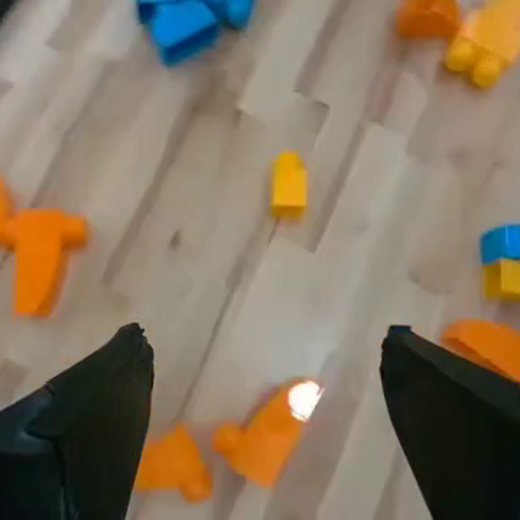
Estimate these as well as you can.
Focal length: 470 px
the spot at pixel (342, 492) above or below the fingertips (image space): Below.
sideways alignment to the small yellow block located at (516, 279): 0.25 m to the right.
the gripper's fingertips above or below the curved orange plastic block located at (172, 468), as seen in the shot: Above.
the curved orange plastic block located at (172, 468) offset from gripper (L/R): 0.05 m to the left.
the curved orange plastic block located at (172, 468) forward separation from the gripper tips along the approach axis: 0.20 m.
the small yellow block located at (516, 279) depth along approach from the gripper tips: 0.29 m.
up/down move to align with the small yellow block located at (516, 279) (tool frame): 0.10 m down.
